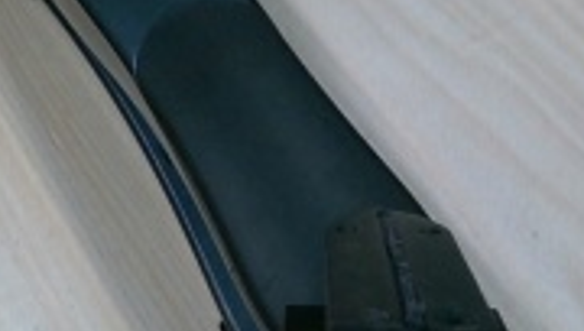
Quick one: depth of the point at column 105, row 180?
Around 8.3 inches
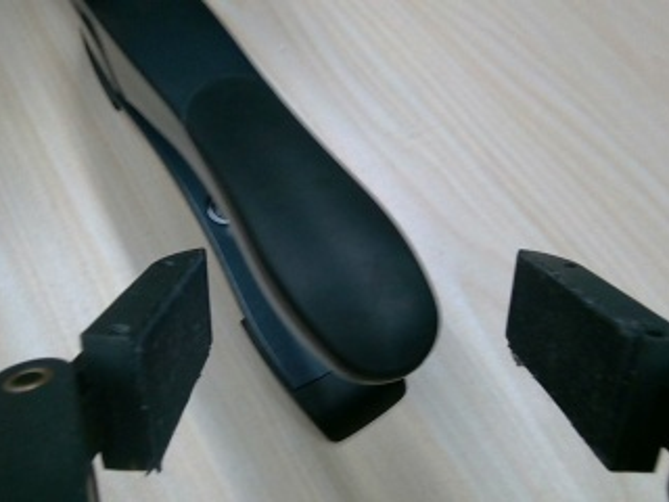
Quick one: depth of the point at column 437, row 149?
Around 9.4 inches
